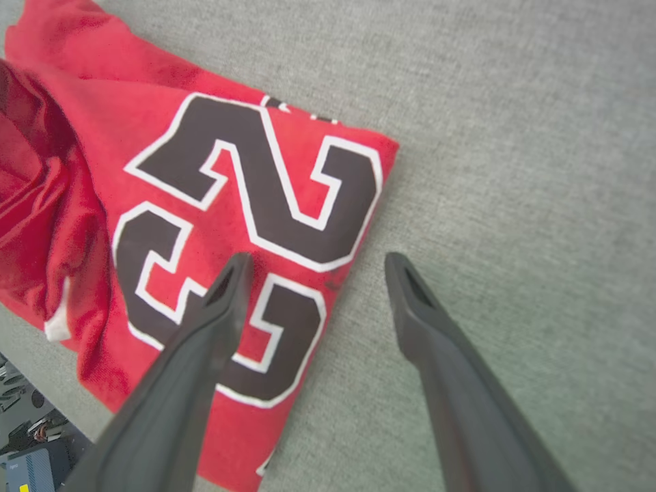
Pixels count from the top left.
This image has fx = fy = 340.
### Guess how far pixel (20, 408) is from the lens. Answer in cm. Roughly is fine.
approximately 41 centimetres

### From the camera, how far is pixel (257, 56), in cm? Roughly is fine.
approximately 15 centimetres

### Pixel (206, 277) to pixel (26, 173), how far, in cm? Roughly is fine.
approximately 10 centimetres

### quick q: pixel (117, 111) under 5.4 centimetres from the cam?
no

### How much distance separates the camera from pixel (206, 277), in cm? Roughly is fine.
approximately 11 centimetres

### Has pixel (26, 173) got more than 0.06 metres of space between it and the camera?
yes

